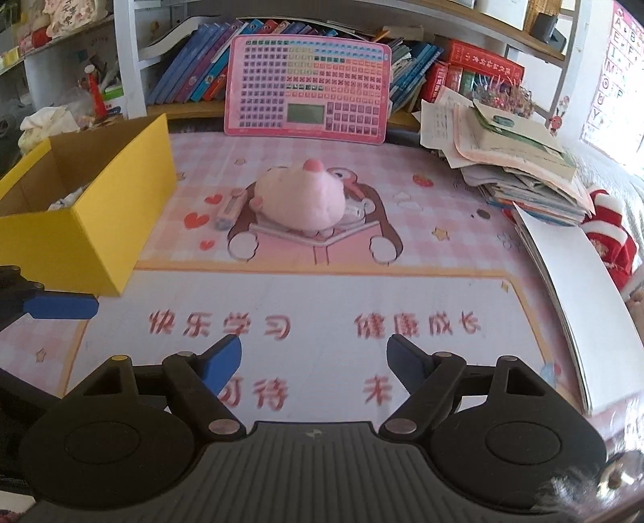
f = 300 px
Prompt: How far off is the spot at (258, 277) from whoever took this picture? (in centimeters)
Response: Looks like 30.7 centimeters.

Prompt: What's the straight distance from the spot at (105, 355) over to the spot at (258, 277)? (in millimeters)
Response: Somewhere around 177 millimeters.

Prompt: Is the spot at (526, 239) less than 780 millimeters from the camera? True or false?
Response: True

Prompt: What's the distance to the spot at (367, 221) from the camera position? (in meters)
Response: Looks like 0.383 meters.

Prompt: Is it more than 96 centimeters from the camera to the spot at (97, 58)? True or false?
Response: False

